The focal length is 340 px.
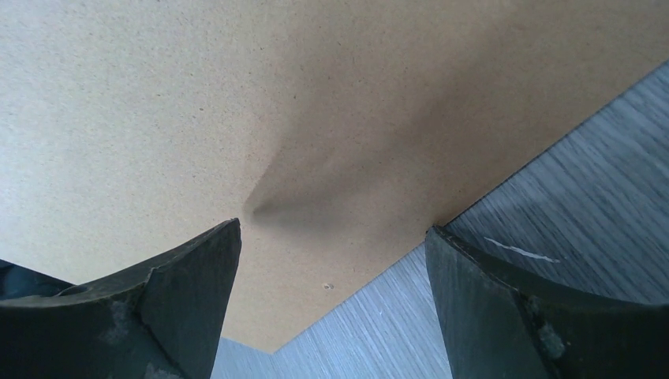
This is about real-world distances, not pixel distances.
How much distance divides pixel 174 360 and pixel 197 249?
31mm

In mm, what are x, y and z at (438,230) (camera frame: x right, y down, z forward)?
(39, 15, 130)

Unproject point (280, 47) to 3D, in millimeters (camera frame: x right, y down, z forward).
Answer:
(-17, -43, 103)

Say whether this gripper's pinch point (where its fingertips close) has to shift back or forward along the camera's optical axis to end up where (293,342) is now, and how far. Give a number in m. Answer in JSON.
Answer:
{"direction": "forward", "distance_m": 0.088}

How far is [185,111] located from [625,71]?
0.140 metres

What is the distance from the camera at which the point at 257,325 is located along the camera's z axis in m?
0.220

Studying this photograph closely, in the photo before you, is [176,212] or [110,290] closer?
[110,290]

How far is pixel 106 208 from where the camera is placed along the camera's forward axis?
0.503 feet

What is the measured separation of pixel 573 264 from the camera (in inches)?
4.57

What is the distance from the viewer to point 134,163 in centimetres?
13.4

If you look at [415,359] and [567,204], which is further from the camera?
[415,359]

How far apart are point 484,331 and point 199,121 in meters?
0.111

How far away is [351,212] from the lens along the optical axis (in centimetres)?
14.6

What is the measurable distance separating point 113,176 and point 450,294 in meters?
0.139

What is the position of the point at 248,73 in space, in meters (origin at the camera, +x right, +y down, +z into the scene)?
(-0.028, -0.037, 0.109)

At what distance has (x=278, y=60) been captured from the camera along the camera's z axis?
10.6 cm

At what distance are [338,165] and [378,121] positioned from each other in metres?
0.023

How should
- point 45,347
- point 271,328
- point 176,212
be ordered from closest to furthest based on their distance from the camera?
point 45,347 → point 176,212 → point 271,328

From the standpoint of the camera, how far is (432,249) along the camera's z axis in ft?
0.440

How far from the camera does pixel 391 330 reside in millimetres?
176

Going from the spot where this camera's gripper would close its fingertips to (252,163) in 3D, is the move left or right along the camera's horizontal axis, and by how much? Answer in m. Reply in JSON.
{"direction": "left", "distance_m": 0.029}

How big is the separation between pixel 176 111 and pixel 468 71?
0.322ft

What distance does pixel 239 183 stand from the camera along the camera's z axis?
0.457ft

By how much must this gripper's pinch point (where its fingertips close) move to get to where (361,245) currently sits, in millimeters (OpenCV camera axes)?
(15, 8, 10)

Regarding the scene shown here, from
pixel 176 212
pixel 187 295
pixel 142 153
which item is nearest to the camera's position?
pixel 187 295

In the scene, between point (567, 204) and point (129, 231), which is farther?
point (129, 231)

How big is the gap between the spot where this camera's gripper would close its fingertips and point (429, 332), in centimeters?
6.9
